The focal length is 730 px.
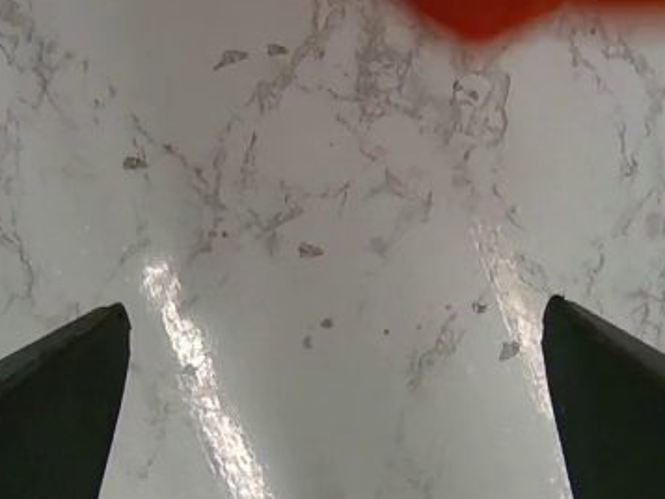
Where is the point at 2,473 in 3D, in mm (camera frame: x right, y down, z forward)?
(-43, 29, 95)

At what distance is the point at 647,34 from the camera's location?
338mm

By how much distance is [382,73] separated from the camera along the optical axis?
0.326 metres

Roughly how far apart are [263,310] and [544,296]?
13.1cm

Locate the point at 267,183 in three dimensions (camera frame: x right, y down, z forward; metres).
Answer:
(-0.029, -0.029, 0.324)

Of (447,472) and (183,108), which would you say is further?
(447,472)

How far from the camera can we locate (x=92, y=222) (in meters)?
0.317

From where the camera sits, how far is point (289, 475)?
13.13 inches

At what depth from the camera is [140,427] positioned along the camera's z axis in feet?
1.066

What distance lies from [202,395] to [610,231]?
0.666 ft

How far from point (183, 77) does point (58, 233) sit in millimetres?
87

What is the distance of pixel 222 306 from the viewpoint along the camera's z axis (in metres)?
0.325

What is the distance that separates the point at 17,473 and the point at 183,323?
0.226 metres

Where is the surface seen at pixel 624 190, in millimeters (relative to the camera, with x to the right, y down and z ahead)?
(138, -28, 342)

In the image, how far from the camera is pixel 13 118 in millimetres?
311

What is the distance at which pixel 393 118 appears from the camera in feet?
1.076

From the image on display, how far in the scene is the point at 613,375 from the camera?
11.1cm

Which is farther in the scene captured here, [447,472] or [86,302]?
[447,472]

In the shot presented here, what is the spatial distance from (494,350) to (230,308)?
0.123m

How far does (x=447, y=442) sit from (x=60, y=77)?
23.8 centimetres
